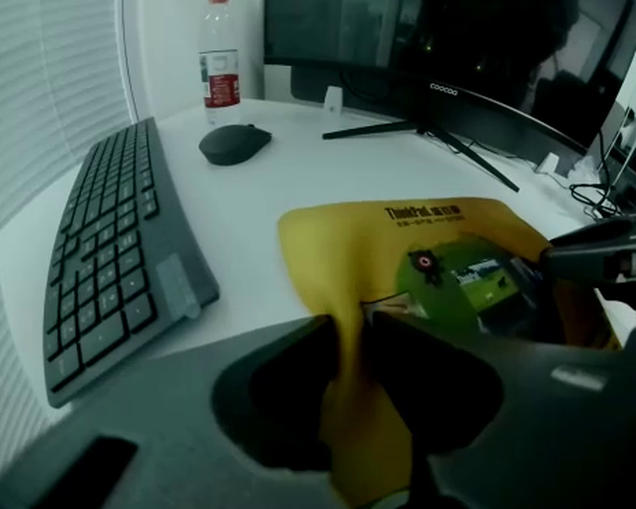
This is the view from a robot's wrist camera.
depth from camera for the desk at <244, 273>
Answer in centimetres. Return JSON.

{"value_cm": 13.7}

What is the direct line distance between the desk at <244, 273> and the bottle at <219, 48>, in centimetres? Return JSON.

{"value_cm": 32.9}

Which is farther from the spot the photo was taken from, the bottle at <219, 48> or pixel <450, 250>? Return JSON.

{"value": "bottle at <219, 48>"}

